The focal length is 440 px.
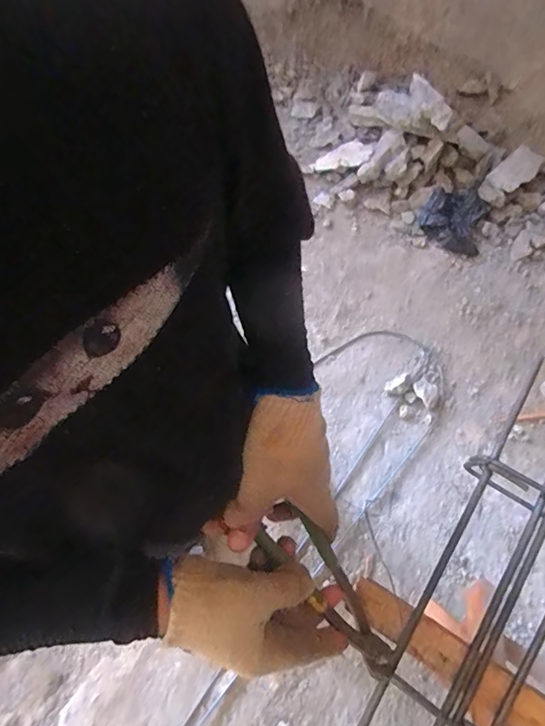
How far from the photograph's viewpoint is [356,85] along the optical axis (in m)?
1.990

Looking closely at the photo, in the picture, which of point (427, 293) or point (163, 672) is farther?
point (427, 293)

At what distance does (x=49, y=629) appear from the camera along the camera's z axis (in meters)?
0.343

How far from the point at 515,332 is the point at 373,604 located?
142.5cm

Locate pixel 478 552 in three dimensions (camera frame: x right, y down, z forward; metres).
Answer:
(0.634, 0.582, 1.362)

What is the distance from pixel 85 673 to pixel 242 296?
4.632 ft

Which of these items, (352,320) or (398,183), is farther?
(398,183)

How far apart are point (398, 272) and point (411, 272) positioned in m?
0.049

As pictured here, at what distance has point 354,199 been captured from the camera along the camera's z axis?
5.988 feet

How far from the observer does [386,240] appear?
1784mm

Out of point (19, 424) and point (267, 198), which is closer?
point (19, 424)

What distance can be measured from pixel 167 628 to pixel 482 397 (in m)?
1.450

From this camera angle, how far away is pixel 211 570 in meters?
0.349

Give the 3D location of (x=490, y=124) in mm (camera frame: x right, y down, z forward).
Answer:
(972, -1065, 1975)

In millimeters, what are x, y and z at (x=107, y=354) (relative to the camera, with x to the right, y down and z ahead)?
(-90, -4, 243)

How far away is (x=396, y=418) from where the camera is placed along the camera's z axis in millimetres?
1492

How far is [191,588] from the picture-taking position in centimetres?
33.3

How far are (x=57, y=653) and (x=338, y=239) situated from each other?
171.0 centimetres

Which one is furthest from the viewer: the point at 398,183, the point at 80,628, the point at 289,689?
the point at 398,183

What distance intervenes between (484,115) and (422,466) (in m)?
1.614

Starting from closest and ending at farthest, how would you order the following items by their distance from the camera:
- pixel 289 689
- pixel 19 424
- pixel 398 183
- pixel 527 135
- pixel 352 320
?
pixel 19 424, pixel 289 689, pixel 352 320, pixel 398 183, pixel 527 135

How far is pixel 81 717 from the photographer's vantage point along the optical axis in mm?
1237

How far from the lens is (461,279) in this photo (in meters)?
1.700
